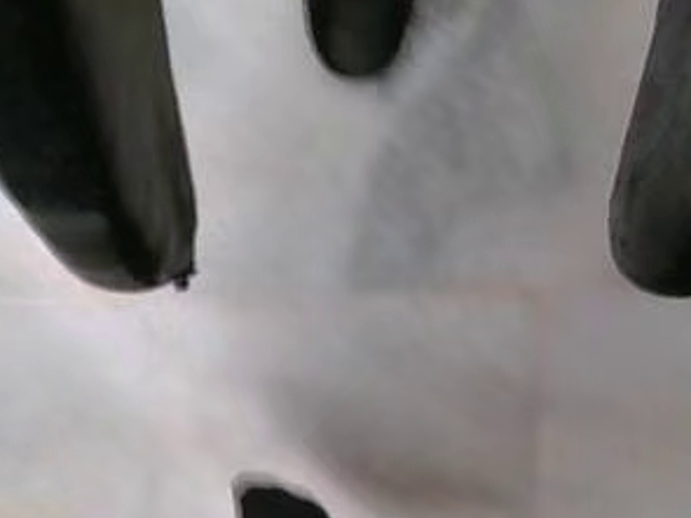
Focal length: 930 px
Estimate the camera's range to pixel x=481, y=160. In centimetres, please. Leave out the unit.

63.0

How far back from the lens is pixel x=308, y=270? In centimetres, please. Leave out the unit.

63.2

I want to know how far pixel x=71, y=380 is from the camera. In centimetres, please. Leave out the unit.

63.4

